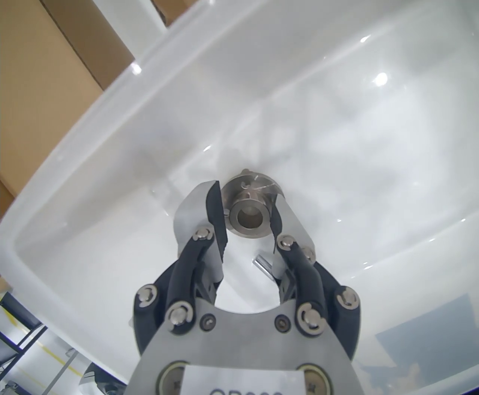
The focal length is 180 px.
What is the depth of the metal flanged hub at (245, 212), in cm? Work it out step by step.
Actual size ~ 4.7 cm
Edges: (238, 235), (259, 173)
Apparent size = sqrt((259 - 238)**2 + (235 - 173)**2) = 65 px
Distance from the camera = focal length * actual size / apparent size = 180 * 4.7 / 65 = 13.0 cm
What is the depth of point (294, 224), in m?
0.102
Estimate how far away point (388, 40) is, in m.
0.096
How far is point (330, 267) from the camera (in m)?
0.161
